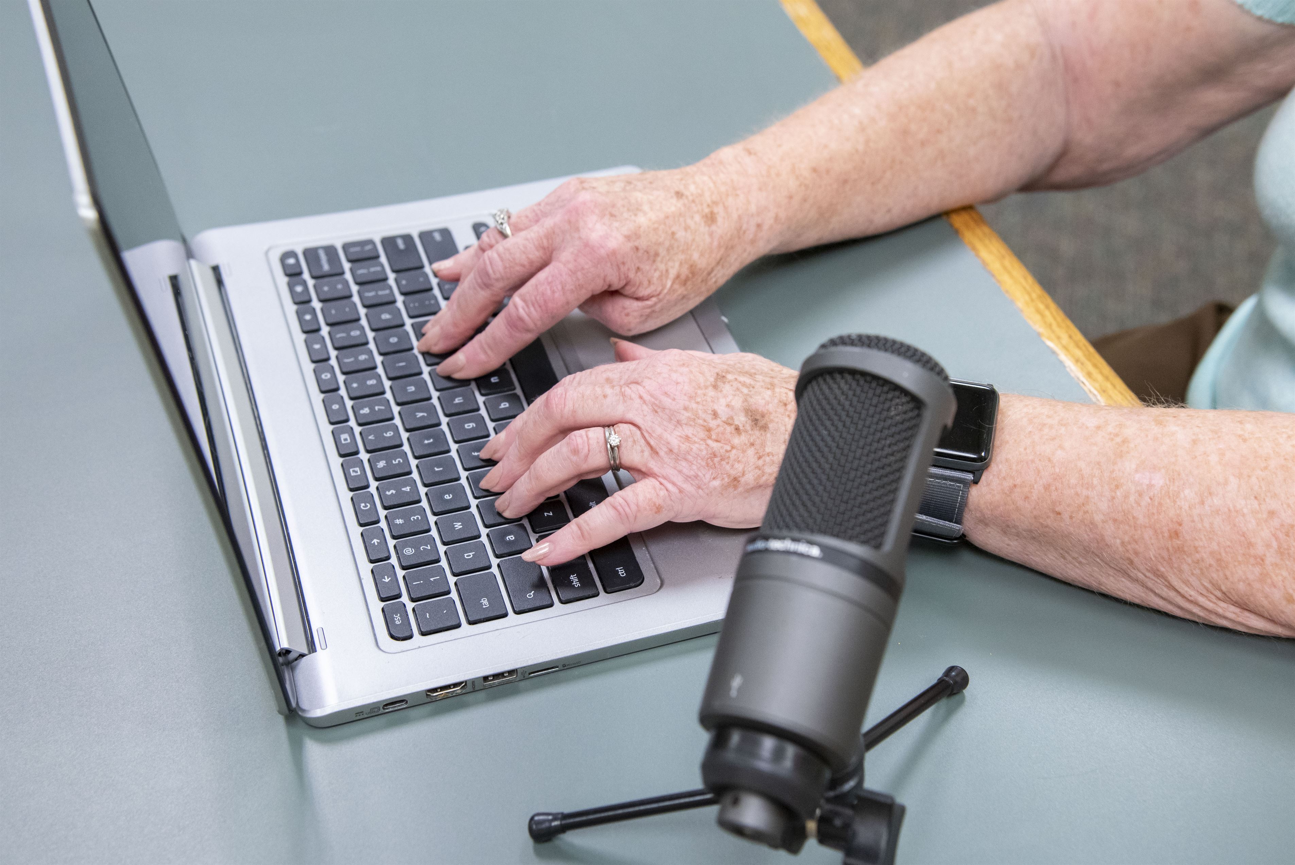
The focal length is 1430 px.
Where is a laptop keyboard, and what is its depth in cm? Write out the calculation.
Position in the image: (430, 447)
Opposite edges: (329, 245), (512, 614)
Size in pixels = √((512 − 329)² + (614 − 245)²) = 412 px
Real size ≈ 21.5 cm
Distance from the camera = focal length × real size ÷ size in pixels = 1430 × 21.5 ÷ 412 = 74.6 cm
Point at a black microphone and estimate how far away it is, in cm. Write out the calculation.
Position in the image: (821, 587)
Opposite edges: (747, 835), (887, 338)
Size in pixels = √((887 − 747)² + (835 − 338)²) = 516 px
Real size ≈ 18.6 cm
Distance from the camera = focal length × real size ÷ size in pixels = 1430 × 18.6 ÷ 516 = 51.5 cm
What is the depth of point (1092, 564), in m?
0.716
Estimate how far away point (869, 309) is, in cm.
84.0
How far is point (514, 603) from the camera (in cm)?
68.8
